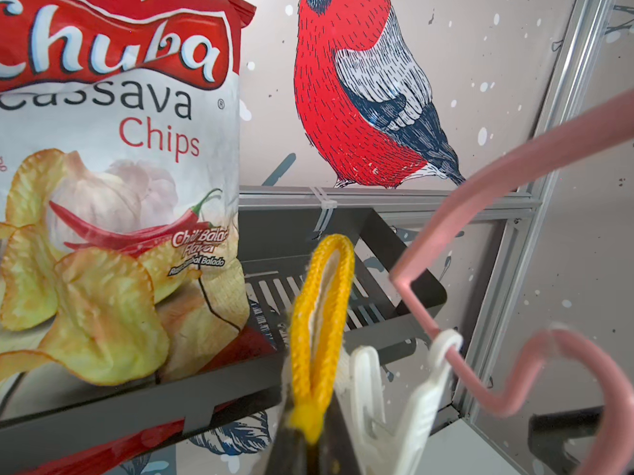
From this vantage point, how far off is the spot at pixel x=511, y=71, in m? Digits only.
0.487
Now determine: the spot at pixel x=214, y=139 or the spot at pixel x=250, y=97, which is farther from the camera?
spot at pixel x=250, y=97
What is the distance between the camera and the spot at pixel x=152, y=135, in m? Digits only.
0.151
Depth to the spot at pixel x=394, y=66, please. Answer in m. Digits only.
0.380
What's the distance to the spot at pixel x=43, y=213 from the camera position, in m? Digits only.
0.133
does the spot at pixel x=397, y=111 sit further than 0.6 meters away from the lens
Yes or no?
No
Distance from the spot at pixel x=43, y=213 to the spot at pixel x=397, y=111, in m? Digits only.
0.377
